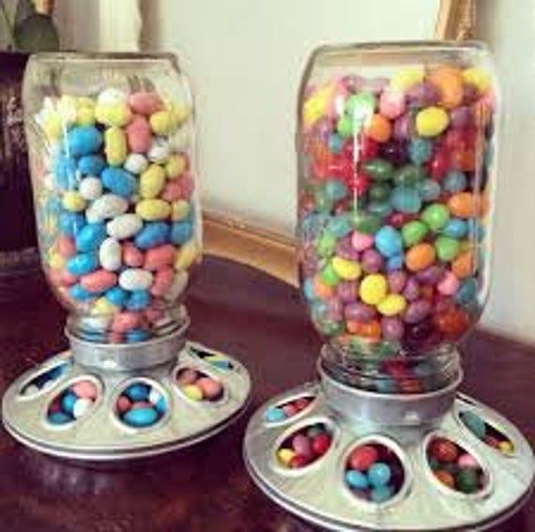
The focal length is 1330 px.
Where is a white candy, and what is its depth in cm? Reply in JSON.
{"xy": [106, 207], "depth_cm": 69.3}
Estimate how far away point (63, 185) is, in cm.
71.0
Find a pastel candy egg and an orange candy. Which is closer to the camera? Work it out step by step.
Pastel candy egg: at (115, 146), depth ≈ 68.7 cm
Orange candy: at (448, 85), depth ≈ 62.0 cm
Depths: 62.0 < 68.7
Closer to the camera: orange candy
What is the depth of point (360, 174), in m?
0.63
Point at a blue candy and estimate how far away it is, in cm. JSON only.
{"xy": [84, 140], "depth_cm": 69.1}
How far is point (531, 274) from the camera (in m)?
0.81
